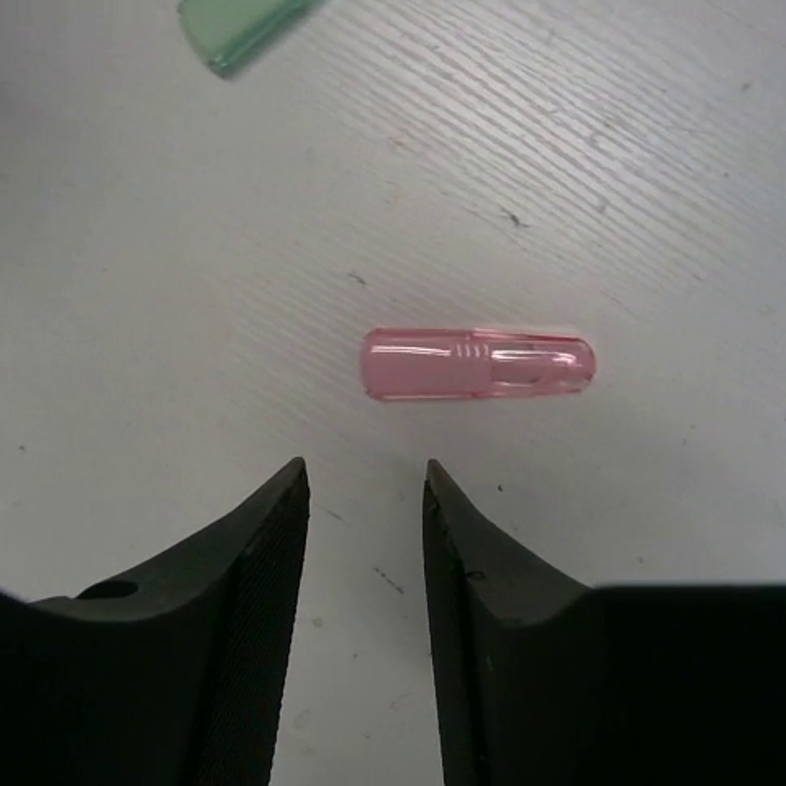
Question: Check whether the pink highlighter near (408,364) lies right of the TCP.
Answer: yes

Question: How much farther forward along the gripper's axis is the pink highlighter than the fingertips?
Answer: 8.1 cm

